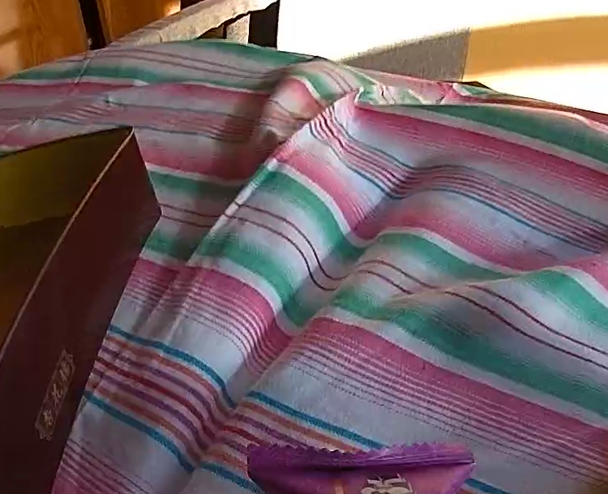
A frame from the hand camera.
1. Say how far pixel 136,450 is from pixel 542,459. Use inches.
5.6 in
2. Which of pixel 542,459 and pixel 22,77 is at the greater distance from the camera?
pixel 22,77
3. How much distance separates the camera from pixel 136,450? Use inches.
6.1 in
